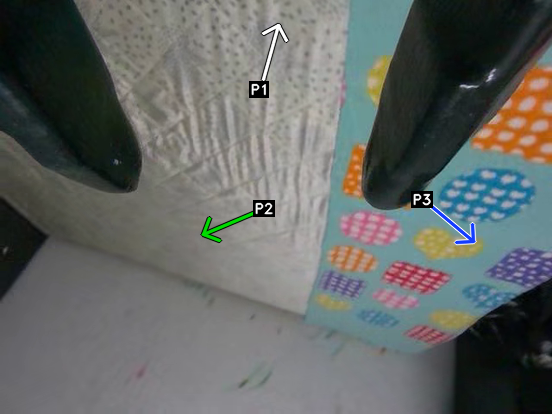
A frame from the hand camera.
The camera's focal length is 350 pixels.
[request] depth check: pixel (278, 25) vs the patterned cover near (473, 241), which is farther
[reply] The patterned cover near (473, 241)
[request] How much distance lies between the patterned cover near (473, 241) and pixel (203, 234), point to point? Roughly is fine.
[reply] Approx. 27 inches
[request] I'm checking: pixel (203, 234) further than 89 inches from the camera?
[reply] No
